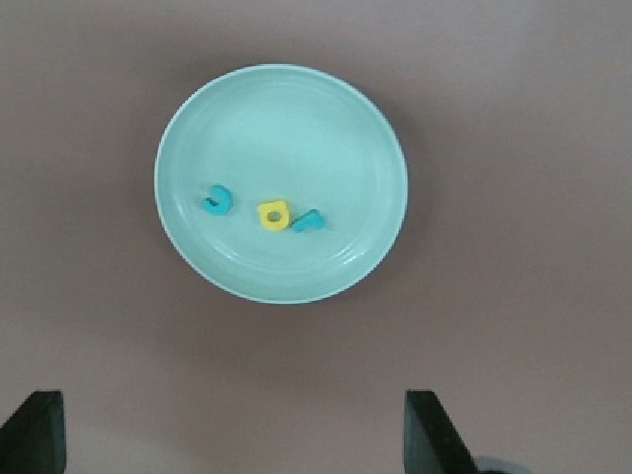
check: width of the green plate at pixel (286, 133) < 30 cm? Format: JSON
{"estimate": true}
